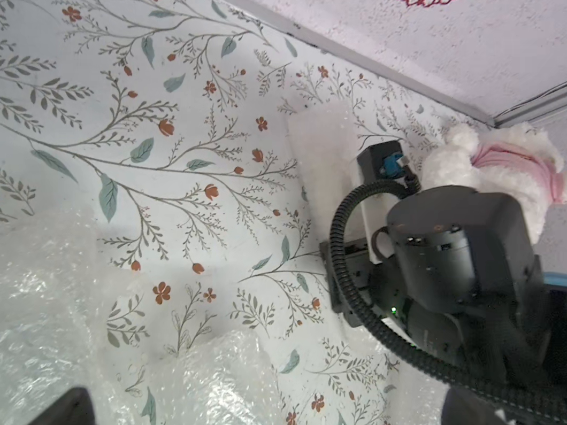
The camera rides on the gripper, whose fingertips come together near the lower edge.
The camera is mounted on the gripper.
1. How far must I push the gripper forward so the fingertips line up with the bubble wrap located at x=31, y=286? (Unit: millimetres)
101 mm
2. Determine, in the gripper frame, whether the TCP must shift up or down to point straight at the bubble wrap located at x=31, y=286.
Down
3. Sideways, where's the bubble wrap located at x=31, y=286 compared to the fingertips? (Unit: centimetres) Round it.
Left: 14 cm
